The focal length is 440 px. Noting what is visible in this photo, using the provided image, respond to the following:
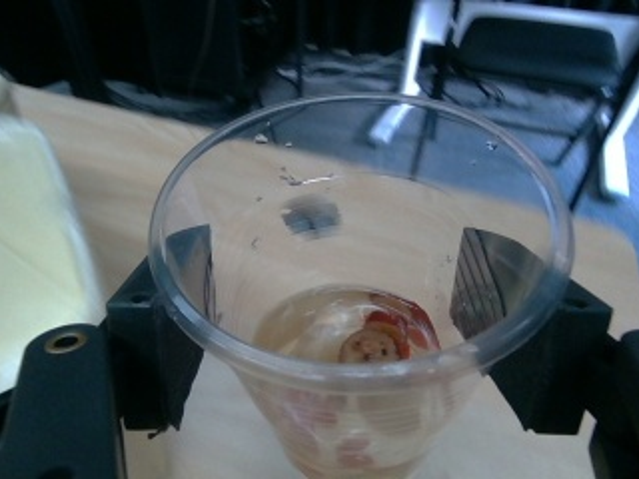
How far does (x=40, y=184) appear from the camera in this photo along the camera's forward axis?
0.638 feet

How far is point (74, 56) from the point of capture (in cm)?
132.9

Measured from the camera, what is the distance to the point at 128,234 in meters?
0.348

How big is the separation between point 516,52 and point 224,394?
1.100 m

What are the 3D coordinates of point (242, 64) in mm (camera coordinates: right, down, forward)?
(-285, -645, 1583)

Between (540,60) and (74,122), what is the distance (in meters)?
1.003

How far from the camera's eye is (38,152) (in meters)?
0.186

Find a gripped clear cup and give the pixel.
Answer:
[358,290]

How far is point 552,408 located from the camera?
80 mm

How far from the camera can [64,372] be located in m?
0.059

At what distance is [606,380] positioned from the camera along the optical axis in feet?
0.236

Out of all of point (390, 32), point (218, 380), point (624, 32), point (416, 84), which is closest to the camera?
point (218, 380)

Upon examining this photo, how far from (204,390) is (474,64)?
3.427 feet

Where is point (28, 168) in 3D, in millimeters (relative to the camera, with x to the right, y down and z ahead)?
(-136, -33, 193)

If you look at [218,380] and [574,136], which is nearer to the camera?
[218,380]

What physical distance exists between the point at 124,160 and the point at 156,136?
0.164 feet

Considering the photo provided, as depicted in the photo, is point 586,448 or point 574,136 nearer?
point 586,448

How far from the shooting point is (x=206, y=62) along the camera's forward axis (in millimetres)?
1473
